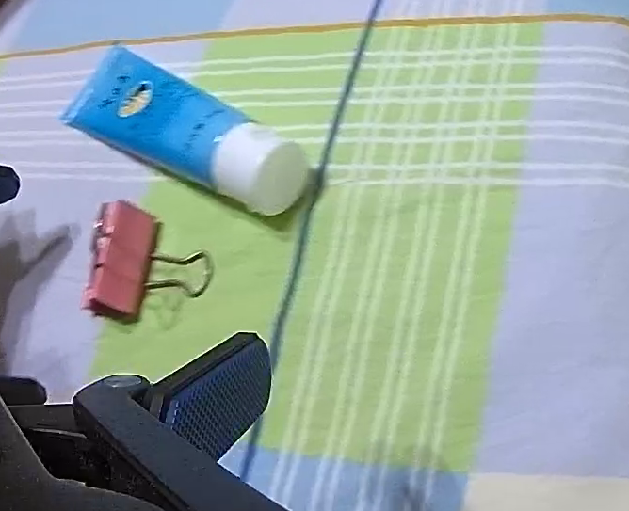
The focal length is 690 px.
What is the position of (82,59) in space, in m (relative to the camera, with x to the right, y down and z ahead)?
(-0.125, -0.096, 0.345)

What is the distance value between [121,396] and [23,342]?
21.7 cm

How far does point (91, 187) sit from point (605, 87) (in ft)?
0.727

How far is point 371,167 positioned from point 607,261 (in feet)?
0.304

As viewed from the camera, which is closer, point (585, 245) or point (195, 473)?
point (195, 473)

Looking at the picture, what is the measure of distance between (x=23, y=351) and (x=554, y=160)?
0.231 m

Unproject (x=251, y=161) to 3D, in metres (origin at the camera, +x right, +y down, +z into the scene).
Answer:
(-0.022, -0.032, 0.242)

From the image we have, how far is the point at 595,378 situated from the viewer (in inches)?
8.01

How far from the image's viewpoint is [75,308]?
28.4 centimetres

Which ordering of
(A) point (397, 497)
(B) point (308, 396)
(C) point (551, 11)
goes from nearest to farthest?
1. (A) point (397, 497)
2. (B) point (308, 396)
3. (C) point (551, 11)

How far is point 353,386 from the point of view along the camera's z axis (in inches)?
9.07

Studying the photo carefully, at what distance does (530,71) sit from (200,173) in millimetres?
131

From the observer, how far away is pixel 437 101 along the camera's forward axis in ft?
0.855

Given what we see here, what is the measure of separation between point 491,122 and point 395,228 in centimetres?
5.3

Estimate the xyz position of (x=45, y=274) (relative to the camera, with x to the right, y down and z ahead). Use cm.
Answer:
(-12.0, 1.1, 29.8)

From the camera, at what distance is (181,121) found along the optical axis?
0.270m

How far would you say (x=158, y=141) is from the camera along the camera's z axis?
0.277 m

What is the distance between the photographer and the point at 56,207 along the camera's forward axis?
1.018ft

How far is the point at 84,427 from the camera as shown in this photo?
0.296 ft

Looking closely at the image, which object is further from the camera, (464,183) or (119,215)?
(119,215)

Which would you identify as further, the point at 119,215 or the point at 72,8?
the point at 72,8

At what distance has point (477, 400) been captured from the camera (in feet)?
0.702

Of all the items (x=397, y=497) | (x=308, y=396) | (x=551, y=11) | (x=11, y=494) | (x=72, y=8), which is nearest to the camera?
(x=11, y=494)
